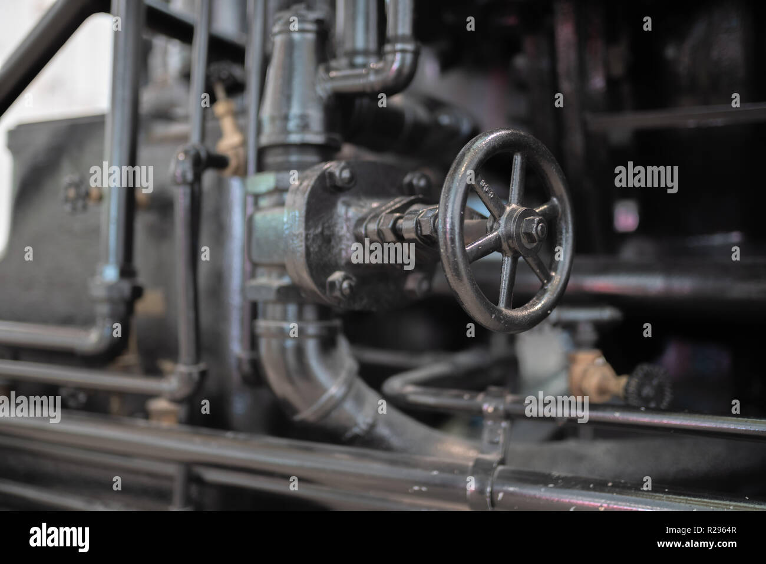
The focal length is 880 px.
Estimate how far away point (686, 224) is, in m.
1.570
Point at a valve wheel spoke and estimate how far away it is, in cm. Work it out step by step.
Pixel: (508, 280)
Opposite edges: (504, 308), (511, 254)
Size in pixels = √((511 - 504)² + (308 - 254)²) = 54 px
True size ≈ 5.2 cm
Distance from the camera = focal length × true size / size in pixels = 880 × 5.2 / 54 = 84.7 cm
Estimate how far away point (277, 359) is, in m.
1.028
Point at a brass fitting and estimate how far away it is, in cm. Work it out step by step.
Pixel: (229, 134)
Opposite edges: (219, 83), (237, 175)
Size in pixels = √((237 - 219)² + (175 - 83)²) = 94 px
True size ≈ 12.7 cm
Distance from the camera = focal length × true size / size in pixels = 880 × 12.7 / 94 = 118.9 cm
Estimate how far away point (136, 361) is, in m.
1.325
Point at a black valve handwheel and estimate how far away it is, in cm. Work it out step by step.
Pixel: (506, 231)
Opposite edges: (502, 129), (511, 332)
Size in pixels = √((511 - 502)² + (332 - 129)²) = 203 px
True size ≈ 19.3 cm
Distance from the camera = focal length × true size / size in pixels = 880 × 19.3 / 203 = 83.7 cm
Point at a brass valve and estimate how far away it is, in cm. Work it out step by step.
Pixel: (617, 385)
Opposite edges: (569, 370), (671, 393)
Size in pixels = √((671 - 569)² + (393 - 370)²) = 105 px
True size ≈ 13.0 cm
Distance from the camera = focal length × true size / size in pixels = 880 × 13.0 / 105 = 109.0 cm
